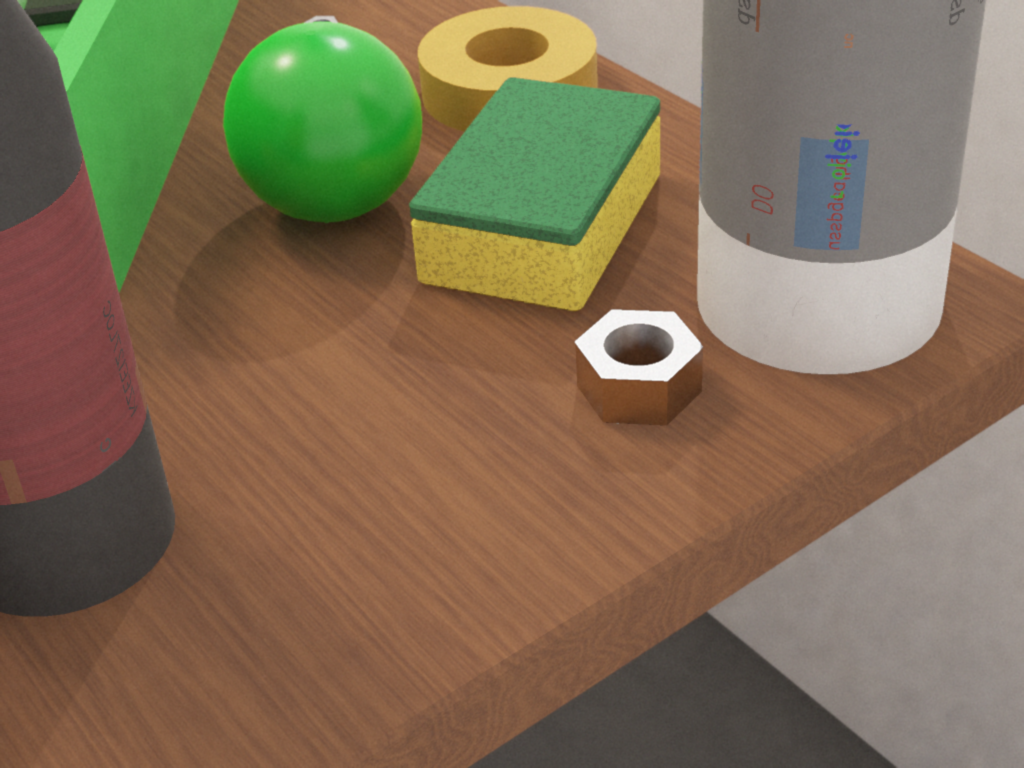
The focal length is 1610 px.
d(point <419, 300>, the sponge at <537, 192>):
5.2 centimeters.
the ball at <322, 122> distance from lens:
51.1 centimeters.
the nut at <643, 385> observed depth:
45.5 centimeters.
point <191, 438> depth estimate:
47.1 centimeters.
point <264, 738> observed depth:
38.3 centimeters.
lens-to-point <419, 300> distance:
51.8 centimeters.
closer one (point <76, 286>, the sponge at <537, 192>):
Point <76, 286>.
